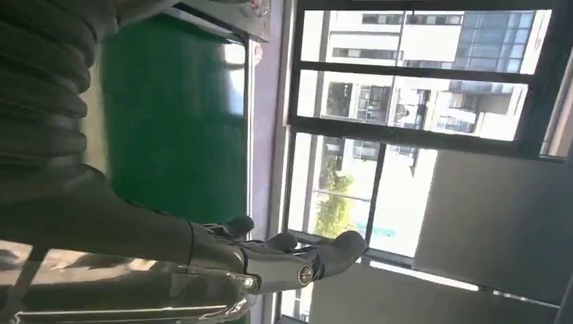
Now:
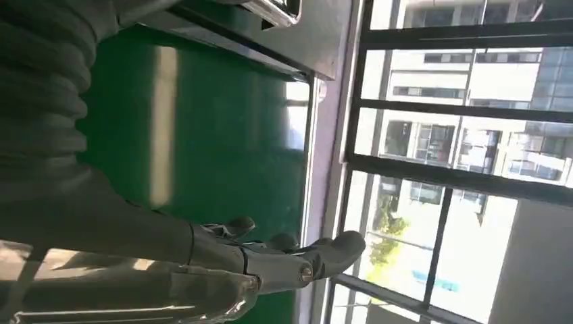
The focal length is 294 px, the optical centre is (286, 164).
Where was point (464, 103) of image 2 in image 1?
[396, 64]
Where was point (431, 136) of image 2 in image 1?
[369, 97]
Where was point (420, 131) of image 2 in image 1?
[360, 93]
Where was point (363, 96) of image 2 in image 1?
[303, 58]
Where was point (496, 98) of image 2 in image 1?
[426, 59]
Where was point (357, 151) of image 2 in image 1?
[299, 113]
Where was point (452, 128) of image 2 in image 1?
[388, 89]
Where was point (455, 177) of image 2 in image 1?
[391, 135]
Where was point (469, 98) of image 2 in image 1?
[403, 59]
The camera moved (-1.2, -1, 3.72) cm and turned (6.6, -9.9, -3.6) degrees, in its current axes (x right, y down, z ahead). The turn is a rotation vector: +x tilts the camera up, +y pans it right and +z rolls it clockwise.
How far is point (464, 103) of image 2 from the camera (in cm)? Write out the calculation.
Same point in image 1: (396, 64)
Lens distortion: small
With the camera's turn undone = (396, 64) rotated by (-6.6, 9.9, 3.6) degrees = (459, 103)
Shift in x = 459 - 464 = -5 px, too small to triangulate
Depth by eye: about 242.2 cm
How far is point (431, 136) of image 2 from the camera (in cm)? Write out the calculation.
Same point in image 1: (369, 97)
Lens distortion: small
With the camera's turn undone = (369, 97) rotated by (-6.6, 9.9, 3.6) degrees = (428, 136)
Shift in x = 428 - 431 = -3 px, too small to triangulate
Depth by eye: about 258.0 cm
